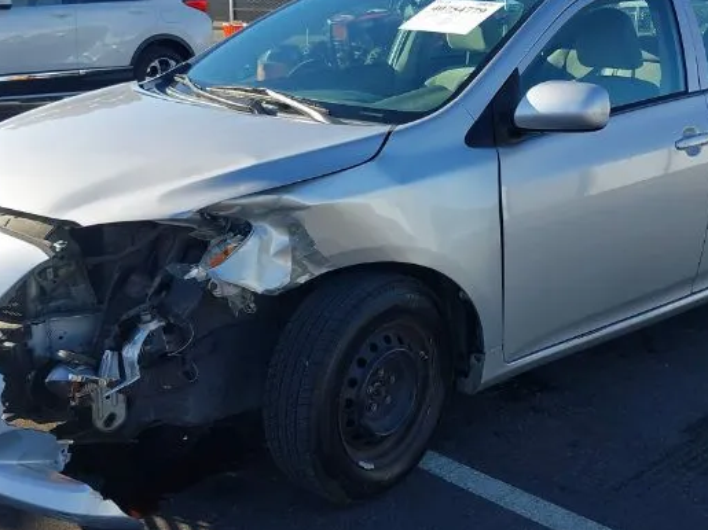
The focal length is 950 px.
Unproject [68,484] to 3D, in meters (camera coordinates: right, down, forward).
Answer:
(-0.79, 0.61, 2.64)

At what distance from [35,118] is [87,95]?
0.52m

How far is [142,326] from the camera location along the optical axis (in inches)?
107

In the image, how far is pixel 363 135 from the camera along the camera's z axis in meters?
3.08

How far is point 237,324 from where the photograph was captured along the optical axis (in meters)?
2.93

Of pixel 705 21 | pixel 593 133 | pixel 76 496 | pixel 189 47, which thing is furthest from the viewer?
pixel 189 47

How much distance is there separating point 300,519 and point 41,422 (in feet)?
2.92

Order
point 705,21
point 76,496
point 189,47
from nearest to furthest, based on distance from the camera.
point 76,496, point 705,21, point 189,47

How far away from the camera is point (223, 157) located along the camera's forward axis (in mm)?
2937

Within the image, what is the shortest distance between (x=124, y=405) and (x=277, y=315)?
577 mm

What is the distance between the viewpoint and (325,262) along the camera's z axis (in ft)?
9.37

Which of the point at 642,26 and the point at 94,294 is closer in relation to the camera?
the point at 94,294

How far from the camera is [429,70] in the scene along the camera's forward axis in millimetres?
3490

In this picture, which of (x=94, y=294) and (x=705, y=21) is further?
(x=705, y=21)

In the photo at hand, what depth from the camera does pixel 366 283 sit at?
2961 mm

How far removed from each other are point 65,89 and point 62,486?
8984 millimetres

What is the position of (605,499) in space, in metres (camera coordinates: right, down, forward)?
(0.86, 0.80, 3.26)

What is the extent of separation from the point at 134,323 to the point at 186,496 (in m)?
0.76

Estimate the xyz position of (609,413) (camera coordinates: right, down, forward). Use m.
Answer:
(1.05, 0.61, 3.89)

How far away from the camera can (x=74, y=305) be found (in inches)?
111

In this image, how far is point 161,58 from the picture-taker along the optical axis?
37.7 ft

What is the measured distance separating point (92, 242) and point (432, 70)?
1389 mm
